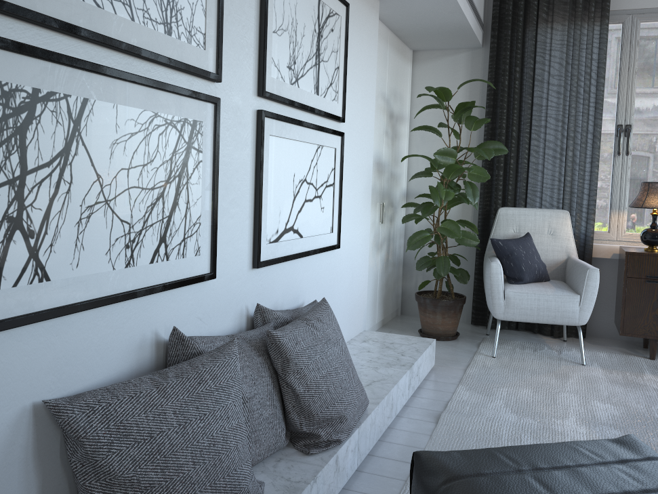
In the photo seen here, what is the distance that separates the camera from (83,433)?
120 centimetres

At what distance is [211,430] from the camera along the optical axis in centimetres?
137

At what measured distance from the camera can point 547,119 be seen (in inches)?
149

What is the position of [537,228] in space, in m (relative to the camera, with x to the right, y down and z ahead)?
(1.29, -0.11, 3.72)

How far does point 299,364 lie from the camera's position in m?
1.76

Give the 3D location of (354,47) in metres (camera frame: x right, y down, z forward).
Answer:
(0.12, -0.93, 2.77)

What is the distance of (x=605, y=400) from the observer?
269cm

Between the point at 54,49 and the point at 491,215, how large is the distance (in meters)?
3.27

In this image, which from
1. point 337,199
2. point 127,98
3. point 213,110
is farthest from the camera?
point 337,199

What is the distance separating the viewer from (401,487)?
1878 millimetres

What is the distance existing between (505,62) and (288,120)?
7.43 feet

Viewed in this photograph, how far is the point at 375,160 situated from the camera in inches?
140

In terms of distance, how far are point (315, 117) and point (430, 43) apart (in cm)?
191

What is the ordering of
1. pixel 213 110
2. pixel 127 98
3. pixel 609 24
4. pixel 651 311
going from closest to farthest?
pixel 127 98 < pixel 213 110 < pixel 651 311 < pixel 609 24

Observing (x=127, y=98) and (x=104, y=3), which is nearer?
(x=104, y=3)

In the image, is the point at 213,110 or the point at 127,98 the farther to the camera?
the point at 213,110

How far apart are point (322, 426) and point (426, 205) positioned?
209 centimetres

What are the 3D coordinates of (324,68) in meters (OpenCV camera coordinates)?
(-0.02, -0.72, 2.41)

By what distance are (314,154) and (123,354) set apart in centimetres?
120

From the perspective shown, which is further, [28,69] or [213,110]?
[213,110]

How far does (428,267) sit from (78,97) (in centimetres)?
283

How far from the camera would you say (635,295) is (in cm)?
337

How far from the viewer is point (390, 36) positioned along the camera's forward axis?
12.1 feet
